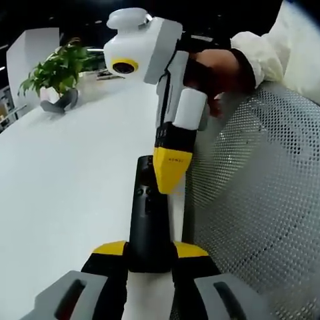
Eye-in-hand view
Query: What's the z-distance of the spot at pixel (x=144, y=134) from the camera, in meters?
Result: 0.276 meters
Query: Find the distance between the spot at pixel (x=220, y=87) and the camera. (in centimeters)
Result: 13.5 centimeters
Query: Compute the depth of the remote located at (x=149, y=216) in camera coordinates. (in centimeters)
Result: 12.6 centimeters
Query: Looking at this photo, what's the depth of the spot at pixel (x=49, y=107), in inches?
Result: 14.8 inches
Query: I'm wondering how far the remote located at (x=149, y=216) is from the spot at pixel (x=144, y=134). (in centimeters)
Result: 18.4 centimeters
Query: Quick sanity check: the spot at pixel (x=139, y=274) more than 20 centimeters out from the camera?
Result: no
